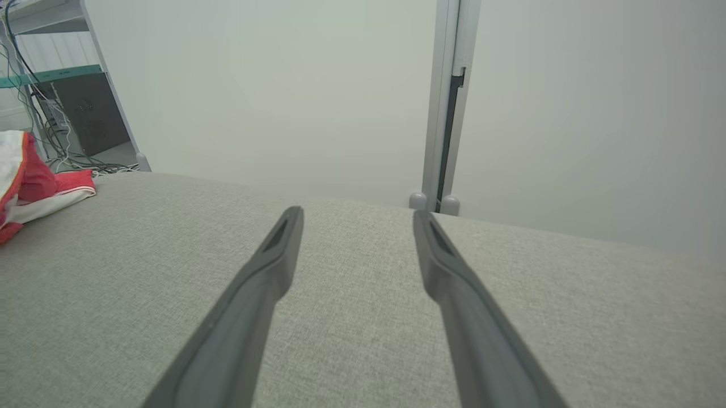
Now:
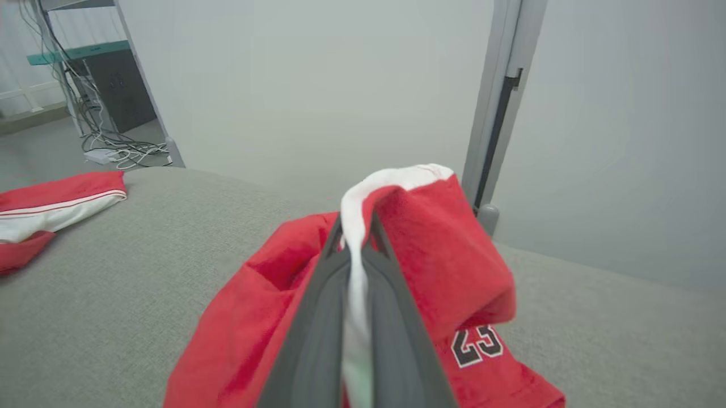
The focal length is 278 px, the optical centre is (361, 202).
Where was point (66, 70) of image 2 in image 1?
[32, 94]
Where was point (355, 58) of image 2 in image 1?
[319, 66]
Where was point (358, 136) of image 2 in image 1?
[325, 138]
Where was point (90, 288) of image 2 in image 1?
[58, 263]
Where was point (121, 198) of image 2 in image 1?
[90, 194]
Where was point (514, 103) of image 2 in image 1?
[461, 100]
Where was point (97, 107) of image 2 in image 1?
[65, 131]
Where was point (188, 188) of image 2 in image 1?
[158, 185]
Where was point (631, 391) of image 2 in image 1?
[557, 305]
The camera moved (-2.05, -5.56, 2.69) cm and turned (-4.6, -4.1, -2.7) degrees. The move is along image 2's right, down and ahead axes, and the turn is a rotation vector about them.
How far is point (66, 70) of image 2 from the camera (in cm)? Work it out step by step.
In image 1: (32, 94)
Lens distortion: too large to triangulate
Depth: about 140.3 cm
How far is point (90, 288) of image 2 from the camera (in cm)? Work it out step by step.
In image 1: (58, 263)
Lens distortion: too large to triangulate
Depth: about 24.8 cm
